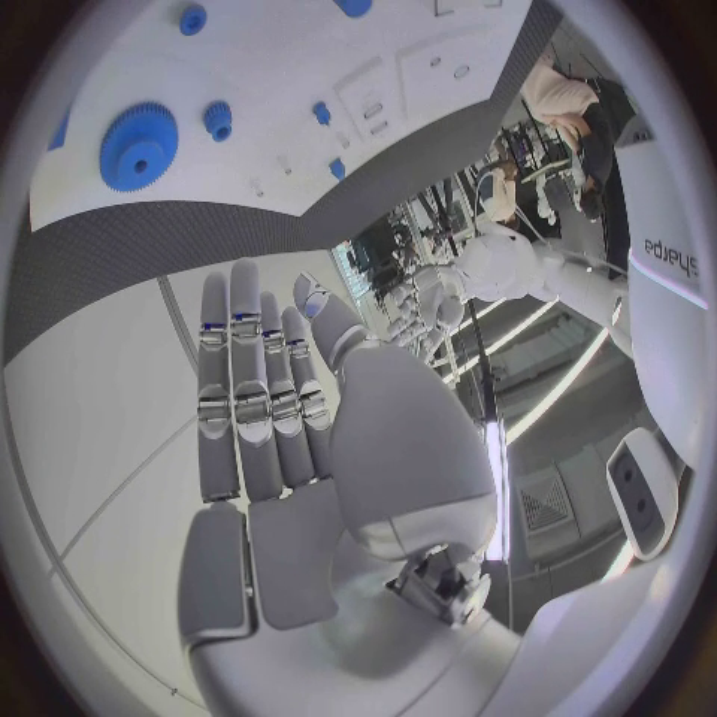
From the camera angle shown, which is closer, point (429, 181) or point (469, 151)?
point (469, 151)

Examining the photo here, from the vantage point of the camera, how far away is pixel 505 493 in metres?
0.436

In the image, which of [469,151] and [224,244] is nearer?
[224,244]

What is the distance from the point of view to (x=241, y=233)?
29.3cm

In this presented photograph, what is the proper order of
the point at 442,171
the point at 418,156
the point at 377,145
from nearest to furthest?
the point at 377,145, the point at 418,156, the point at 442,171

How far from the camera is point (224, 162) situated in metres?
0.140

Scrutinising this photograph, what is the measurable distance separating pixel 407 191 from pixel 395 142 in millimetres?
305

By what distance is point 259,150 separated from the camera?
154 millimetres

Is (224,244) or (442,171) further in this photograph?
(442,171)

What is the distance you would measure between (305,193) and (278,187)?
2.62 inches

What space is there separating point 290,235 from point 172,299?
2.123 ft

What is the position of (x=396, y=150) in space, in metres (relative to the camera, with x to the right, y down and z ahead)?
(0.080, -0.300, 0.284)

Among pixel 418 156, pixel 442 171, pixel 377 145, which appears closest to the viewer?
pixel 377 145

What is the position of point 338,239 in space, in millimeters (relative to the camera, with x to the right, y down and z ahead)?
(-49, -345, 685)

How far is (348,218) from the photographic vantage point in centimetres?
53.2

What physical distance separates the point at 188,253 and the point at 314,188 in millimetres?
219

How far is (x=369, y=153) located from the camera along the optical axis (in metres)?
0.260

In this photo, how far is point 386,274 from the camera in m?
2.084

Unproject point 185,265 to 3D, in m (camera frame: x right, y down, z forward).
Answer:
(-0.271, -0.123, 0.251)

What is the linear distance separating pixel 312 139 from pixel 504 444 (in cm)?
75.6

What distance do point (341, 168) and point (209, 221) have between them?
7.67 inches

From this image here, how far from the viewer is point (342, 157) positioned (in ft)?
0.801

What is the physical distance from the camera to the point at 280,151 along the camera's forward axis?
17.4cm
